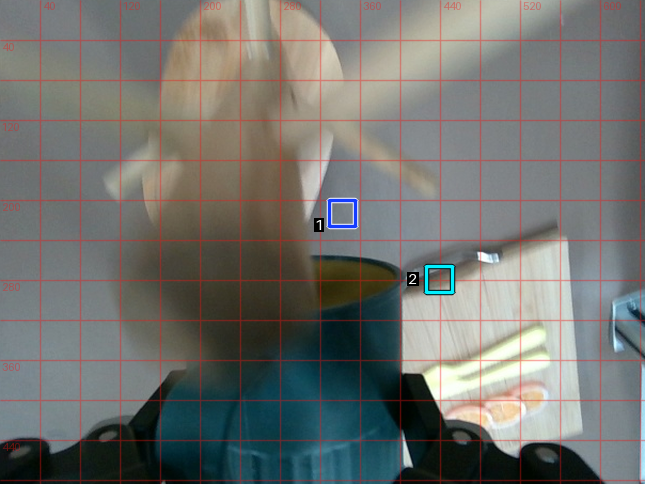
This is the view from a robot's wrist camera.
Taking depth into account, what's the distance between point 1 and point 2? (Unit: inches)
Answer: 4.8
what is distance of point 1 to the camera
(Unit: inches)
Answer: 14.6
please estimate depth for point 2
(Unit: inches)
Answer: 16.0
